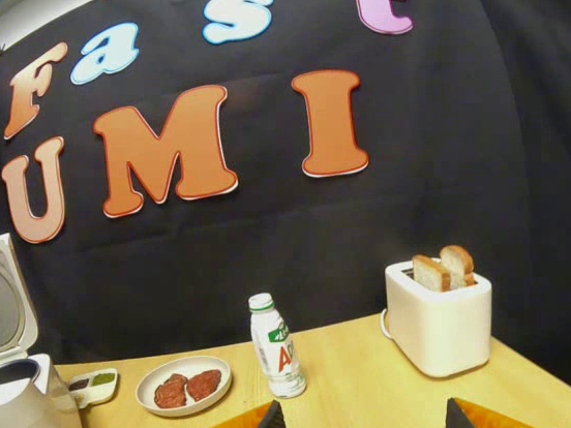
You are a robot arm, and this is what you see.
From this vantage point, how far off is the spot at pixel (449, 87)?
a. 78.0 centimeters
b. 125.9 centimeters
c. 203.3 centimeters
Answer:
a
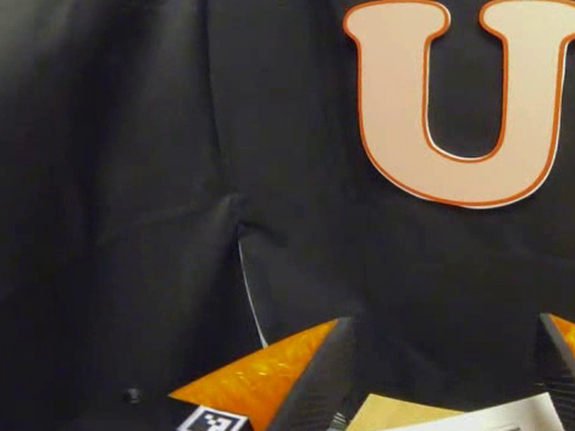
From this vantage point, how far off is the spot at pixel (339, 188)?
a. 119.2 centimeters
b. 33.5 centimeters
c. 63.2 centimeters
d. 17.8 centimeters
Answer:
c
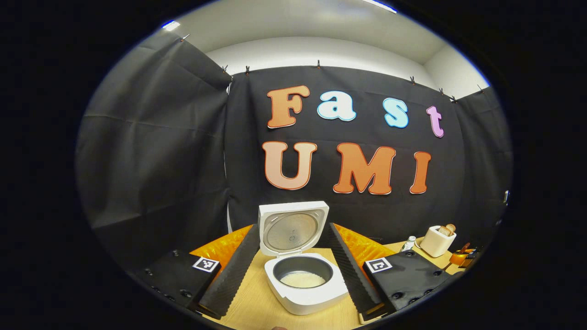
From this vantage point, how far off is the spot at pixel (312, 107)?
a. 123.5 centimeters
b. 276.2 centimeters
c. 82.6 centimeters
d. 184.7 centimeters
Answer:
c
